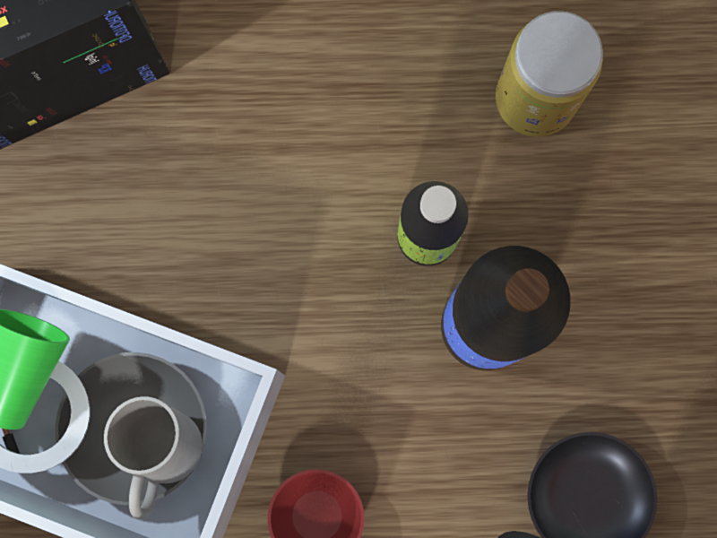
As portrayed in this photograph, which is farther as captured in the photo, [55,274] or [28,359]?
[55,274]

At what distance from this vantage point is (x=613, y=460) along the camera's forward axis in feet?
3.805

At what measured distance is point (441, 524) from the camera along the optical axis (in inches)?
45.63

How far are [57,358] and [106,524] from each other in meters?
0.179

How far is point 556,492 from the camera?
1.159m

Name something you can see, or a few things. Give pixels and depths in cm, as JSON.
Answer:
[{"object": "mug", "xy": [149, 444], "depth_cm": 112.9}, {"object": "plug", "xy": [10, 441], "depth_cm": 115.8}]

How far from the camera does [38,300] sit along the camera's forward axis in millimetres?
1186

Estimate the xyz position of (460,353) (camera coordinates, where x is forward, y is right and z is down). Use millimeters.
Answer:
(1113, 94, 78)

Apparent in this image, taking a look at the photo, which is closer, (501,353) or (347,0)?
(501,353)

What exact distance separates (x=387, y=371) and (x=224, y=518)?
21.3cm

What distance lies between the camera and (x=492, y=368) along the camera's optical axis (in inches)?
44.45

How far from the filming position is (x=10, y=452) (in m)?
1.092

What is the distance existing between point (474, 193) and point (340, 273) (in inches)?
6.14

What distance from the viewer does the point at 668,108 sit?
1213 millimetres

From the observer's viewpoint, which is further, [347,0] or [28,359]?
[347,0]

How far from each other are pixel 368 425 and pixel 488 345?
26.0 centimetres

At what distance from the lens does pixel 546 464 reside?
1.152 meters

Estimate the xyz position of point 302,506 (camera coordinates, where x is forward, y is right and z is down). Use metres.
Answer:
(1.158, -0.054, 0.228)
